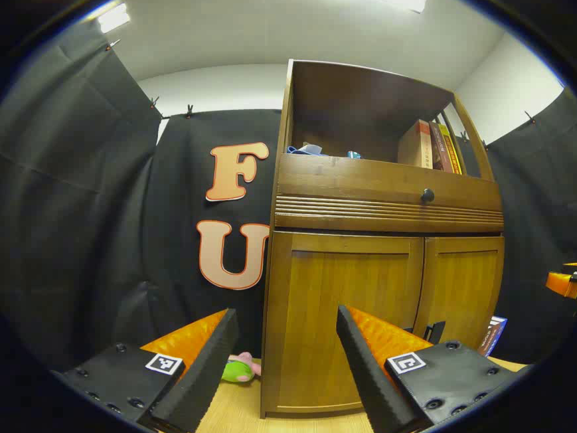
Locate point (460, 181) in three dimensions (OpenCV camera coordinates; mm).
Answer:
(389, -87, 357)

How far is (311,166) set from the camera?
1.219 ft

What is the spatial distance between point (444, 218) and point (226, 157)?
34.60 inches

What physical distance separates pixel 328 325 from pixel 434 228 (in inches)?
11.01

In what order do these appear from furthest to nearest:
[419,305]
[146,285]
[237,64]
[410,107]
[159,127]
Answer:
[237,64]
[159,127]
[146,285]
[410,107]
[419,305]

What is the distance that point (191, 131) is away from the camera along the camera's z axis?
962 mm

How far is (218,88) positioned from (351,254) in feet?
5.906

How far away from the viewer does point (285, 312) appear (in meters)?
0.313

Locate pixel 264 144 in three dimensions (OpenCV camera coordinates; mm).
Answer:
(-110, -380, 929)

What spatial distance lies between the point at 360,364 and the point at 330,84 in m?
0.789

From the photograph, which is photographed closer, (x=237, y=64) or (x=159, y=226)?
(x=159, y=226)

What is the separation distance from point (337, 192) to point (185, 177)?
2.582 feet

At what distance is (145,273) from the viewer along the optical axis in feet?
2.361

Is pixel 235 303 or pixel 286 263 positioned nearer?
pixel 286 263

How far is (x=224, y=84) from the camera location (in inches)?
55.36

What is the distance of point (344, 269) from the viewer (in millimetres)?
327

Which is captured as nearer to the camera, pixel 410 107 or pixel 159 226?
pixel 410 107

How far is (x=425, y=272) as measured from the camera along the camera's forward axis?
1.064ft

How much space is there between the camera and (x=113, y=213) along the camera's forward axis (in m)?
0.626

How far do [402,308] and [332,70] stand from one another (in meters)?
0.759

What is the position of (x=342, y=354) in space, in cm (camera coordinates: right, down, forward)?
(9.8, 28.0, 29.4)

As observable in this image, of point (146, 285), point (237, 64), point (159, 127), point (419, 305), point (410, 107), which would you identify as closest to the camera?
point (419, 305)

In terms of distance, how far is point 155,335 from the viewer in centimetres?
65.5
